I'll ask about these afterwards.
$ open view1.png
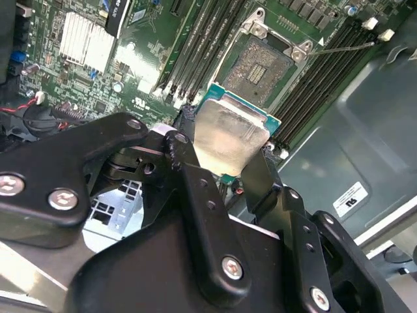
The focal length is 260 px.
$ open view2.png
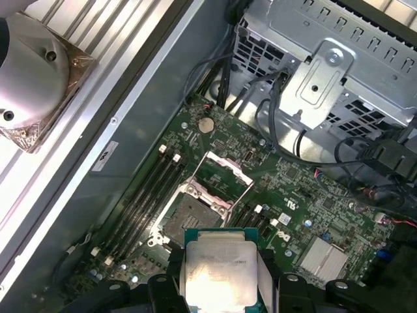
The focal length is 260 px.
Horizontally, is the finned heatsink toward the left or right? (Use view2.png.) Right
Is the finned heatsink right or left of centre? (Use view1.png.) Left
